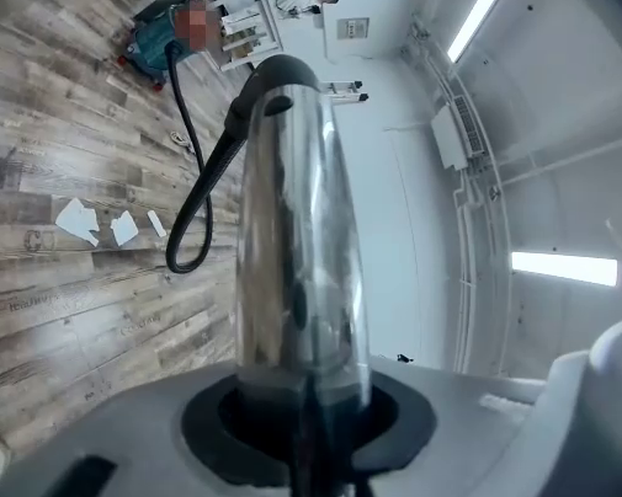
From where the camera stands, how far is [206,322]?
0.955 meters

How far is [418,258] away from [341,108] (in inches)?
108.20

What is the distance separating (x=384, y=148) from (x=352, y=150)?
0.523m

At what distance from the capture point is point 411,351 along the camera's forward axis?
277.2 centimetres

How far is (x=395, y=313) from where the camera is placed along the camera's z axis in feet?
9.154

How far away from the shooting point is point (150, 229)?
0.695 metres

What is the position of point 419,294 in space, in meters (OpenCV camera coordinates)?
(1.767, 0.724, 2.762)

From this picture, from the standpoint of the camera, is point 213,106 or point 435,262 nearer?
point 213,106

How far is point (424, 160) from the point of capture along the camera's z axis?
2701 millimetres

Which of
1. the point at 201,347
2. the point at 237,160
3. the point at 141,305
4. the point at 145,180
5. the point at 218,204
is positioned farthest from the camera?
the point at 237,160

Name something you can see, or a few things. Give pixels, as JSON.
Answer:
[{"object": "tube", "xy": [301, 257]}]

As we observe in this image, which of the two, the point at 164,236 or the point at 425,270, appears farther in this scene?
the point at 425,270

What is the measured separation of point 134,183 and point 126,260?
35.0cm

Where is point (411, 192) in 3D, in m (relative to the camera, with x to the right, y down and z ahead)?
(1.588, -0.898, 2.740)

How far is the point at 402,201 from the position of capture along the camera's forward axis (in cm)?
275.7

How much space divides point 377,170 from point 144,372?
10.898 feet

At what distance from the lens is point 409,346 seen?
2.774 m

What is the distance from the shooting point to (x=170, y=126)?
84.8 centimetres
